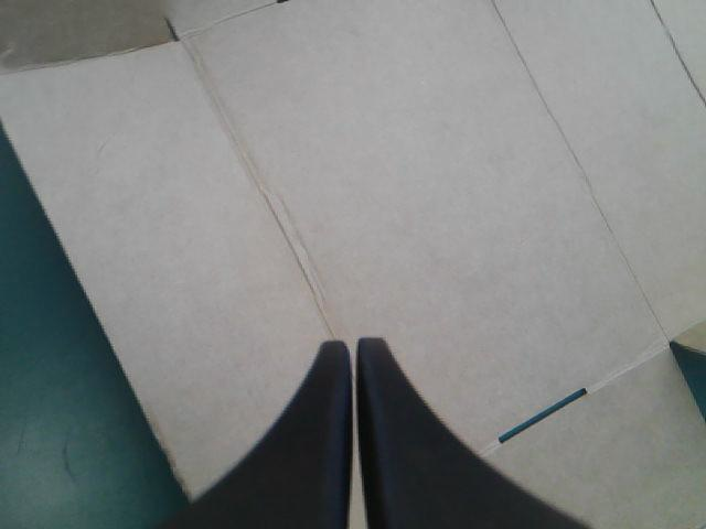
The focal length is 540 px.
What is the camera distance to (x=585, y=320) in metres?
0.32

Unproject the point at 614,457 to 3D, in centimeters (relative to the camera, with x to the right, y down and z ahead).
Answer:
(15.2, 12.7, 31.6)

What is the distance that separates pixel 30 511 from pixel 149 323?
10.3 centimetres

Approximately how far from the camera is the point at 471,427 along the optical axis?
1.002 ft

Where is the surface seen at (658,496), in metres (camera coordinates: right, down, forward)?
(0.178, 0.150, 0.317)

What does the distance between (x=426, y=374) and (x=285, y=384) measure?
78 mm

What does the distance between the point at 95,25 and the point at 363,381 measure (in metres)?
0.27

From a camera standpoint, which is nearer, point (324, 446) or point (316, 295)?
point (324, 446)

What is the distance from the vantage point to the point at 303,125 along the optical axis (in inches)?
12.23

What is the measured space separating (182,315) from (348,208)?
107mm

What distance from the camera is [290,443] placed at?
0.08 m

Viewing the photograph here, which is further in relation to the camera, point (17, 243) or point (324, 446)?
point (17, 243)

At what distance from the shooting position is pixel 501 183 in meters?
0.32

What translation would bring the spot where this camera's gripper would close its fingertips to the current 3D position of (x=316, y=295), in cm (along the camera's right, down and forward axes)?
(-2.0, 0.1, 18.1)

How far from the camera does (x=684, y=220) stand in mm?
339

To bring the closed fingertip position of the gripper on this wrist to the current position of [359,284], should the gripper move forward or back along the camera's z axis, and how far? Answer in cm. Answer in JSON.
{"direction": "forward", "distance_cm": 18.5}

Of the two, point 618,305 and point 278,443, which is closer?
point 278,443

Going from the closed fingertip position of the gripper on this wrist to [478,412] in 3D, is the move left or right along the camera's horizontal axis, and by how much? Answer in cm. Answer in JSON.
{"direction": "right", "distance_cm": 7.1}

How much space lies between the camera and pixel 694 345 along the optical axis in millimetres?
325

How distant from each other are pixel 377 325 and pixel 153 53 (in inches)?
7.67

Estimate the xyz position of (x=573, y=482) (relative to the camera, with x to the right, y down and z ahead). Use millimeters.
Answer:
(126, 138, 311)

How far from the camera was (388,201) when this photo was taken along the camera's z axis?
0.31m

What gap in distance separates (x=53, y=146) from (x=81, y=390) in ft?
0.42

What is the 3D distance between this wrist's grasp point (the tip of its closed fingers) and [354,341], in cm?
18.3

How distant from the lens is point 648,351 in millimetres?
327
